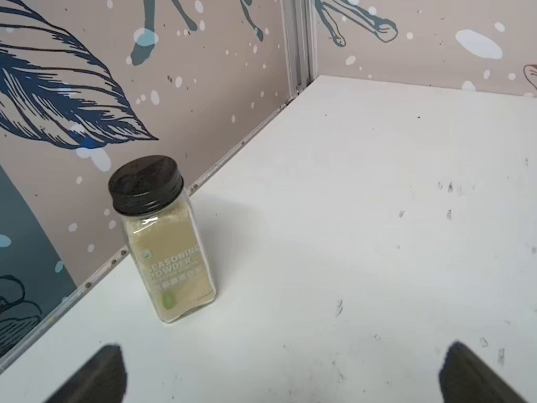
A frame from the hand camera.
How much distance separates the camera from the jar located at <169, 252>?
225 mm
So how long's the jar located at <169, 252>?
109 mm
